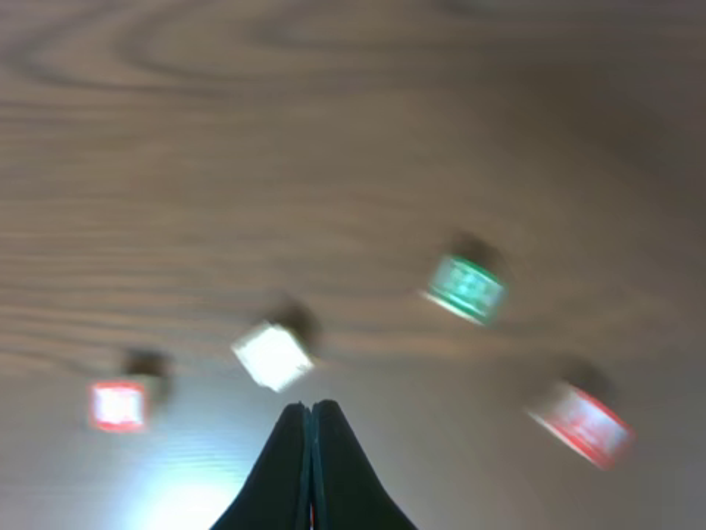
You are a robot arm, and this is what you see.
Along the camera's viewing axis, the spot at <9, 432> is 32.5cm out.
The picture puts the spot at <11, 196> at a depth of 33.7cm.
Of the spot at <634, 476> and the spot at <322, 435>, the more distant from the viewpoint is the spot at <634, 476>.
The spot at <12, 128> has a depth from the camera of 34.1cm.
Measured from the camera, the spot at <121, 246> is 33.6cm away.
